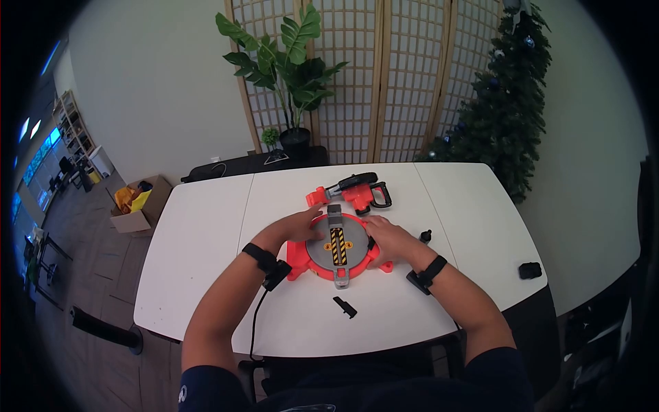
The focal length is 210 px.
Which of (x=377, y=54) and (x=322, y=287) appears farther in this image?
(x=377, y=54)

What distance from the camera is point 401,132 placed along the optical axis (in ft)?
4.206

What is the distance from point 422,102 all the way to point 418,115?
9.7 cm

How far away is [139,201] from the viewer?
45.48 inches

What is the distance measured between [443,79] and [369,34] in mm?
535

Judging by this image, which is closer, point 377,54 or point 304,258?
point 304,258

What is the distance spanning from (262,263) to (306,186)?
0.334 meters

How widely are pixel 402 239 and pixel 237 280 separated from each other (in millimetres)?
330

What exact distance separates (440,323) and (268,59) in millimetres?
1220

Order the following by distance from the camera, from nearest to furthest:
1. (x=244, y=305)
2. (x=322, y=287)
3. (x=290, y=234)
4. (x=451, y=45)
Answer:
(x=244, y=305), (x=290, y=234), (x=322, y=287), (x=451, y=45)

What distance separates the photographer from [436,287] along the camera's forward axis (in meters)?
0.354

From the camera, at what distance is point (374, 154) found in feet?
4.579

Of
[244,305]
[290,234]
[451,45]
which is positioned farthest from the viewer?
[451,45]

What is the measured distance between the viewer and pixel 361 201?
580 mm

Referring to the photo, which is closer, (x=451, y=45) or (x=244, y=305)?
(x=244, y=305)

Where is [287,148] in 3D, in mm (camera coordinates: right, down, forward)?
(-270, -355, 1176)

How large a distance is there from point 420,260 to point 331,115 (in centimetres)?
106.1

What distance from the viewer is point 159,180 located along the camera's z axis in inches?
51.17

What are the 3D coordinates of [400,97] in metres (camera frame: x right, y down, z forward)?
(0.398, -0.668, 1.088)

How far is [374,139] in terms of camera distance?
1.309 m

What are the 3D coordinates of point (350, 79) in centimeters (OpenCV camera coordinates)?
(9.0, -72.0, 101.1)

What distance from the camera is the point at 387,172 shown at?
720 millimetres

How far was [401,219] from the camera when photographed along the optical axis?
58.0 centimetres
